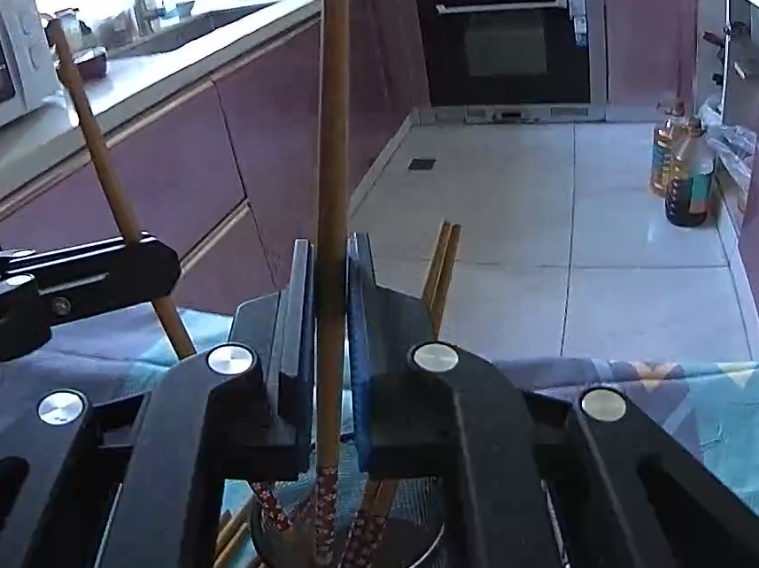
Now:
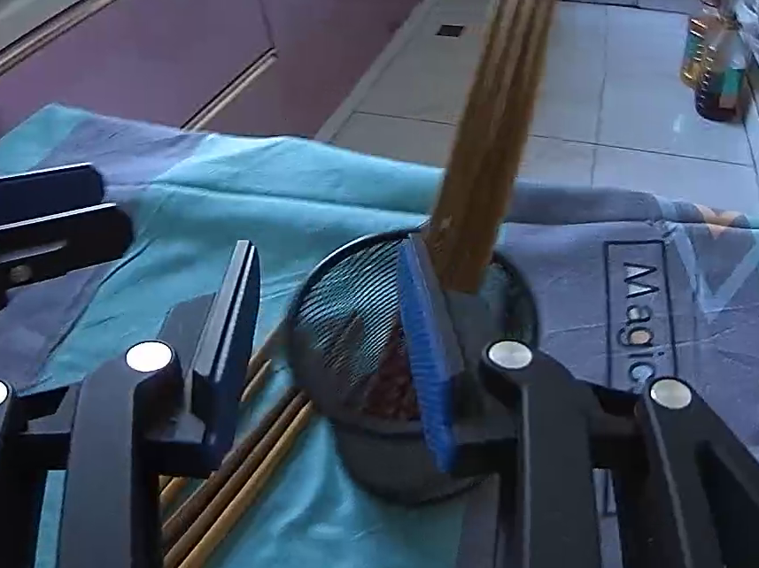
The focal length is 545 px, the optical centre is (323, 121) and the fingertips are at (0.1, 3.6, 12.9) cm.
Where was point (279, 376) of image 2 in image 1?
[249, 545]
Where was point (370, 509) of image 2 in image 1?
out of view
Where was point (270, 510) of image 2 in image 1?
out of view
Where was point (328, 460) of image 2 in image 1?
out of view
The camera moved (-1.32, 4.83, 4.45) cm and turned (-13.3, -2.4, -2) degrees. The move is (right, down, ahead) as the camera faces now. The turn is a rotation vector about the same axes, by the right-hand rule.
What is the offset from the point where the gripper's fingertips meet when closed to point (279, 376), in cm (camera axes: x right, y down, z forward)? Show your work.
In image 1: (249, 545)
Lens distortion: too large to triangulate
Estimated depth ≈ 26.1 cm
Right of the camera ≈ -2.3 cm
Down from the camera ≈ 13.3 cm
From the fingertips = (right, down, depth) − fingertips = (-2.3, 13.3, 26.1) − (0.1, 3.6, 12.9) = (-2.4, 9.7, 13.2) cm
If I closed now, would that point be between the fingertips? no
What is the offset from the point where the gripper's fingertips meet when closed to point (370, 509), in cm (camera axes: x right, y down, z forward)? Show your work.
In image 1: out of view, so can't triangulate
Estimated depth ≈ 19.3 cm
Right of the camera ≈ 2.0 cm
Down from the camera ≈ 17.0 cm
From the fingertips = (right, down, depth) − fingertips = (2.0, 17.0, 19.3) − (0.1, 3.6, 12.9) = (1.9, 13.4, 6.4) cm
If I closed now, would that point be between the fingertips? no
